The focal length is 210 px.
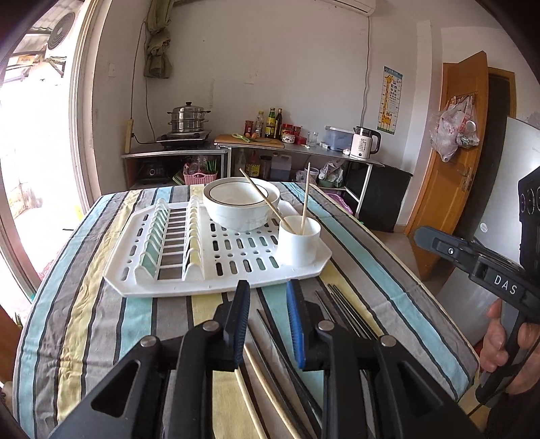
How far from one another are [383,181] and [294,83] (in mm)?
1164

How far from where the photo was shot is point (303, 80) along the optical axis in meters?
1.33

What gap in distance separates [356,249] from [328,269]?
0.11m

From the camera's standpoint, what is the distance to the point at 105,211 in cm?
43.6

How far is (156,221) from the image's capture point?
38.8cm

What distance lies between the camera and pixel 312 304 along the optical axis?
3.74 inches

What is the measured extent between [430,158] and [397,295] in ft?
6.63

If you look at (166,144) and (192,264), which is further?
(166,144)

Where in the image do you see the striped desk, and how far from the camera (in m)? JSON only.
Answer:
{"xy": [100, 304], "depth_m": 0.220}

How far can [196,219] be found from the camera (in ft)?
1.34

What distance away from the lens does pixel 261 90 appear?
1.36m

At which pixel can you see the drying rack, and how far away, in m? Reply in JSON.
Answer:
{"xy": [215, 259], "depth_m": 0.334}

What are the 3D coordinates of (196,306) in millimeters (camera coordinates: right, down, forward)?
(-95, 101, 257)

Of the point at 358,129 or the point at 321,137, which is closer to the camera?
the point at 358,129

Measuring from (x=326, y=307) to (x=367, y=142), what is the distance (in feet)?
4.36

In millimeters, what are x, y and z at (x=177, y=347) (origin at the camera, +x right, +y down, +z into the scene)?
(-35, 45, 67)

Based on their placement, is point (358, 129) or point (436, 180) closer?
point (358, 129)

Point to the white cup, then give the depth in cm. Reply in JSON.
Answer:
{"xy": [299, 240], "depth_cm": 30.7}

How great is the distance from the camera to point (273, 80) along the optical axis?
1.32 meters

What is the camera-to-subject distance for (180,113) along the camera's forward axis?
111.9 cm
